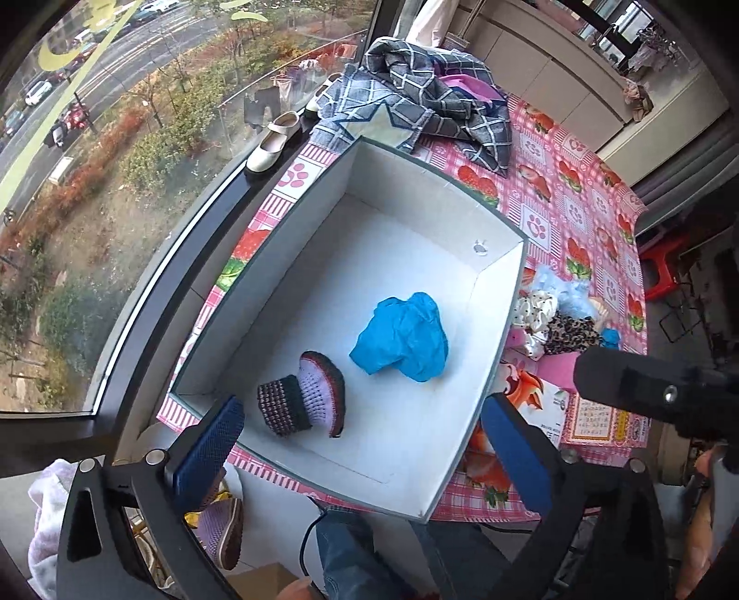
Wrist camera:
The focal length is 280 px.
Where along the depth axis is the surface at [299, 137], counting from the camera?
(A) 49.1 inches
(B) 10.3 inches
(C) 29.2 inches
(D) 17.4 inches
(C)
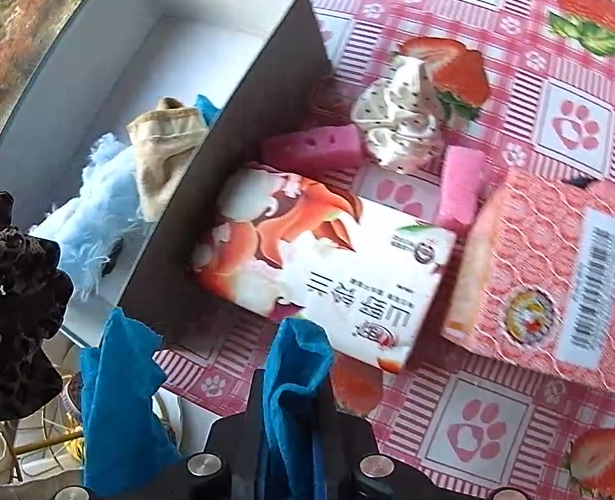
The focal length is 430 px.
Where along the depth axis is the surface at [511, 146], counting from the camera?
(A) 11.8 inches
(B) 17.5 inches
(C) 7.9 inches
(A)
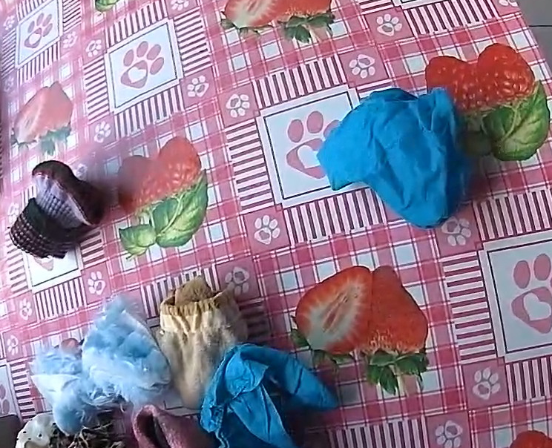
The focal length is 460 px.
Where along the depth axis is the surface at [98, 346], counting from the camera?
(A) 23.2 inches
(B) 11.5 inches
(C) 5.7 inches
(B)
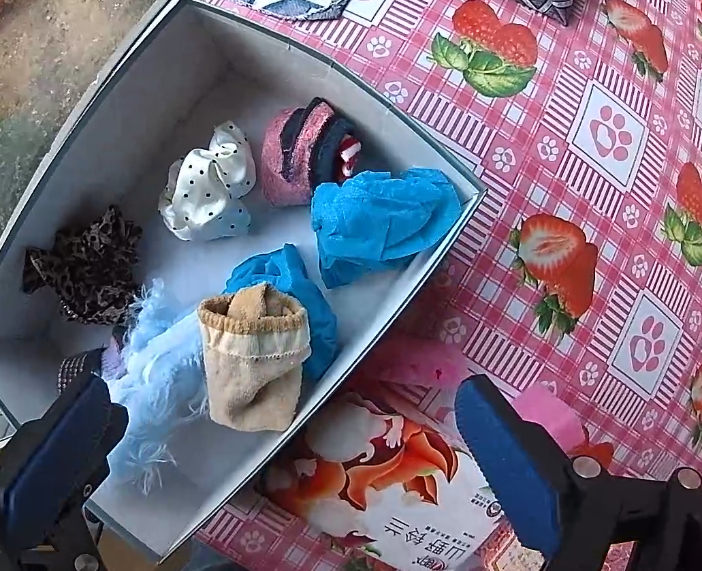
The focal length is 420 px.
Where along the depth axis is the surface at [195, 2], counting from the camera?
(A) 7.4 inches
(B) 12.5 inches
(A)
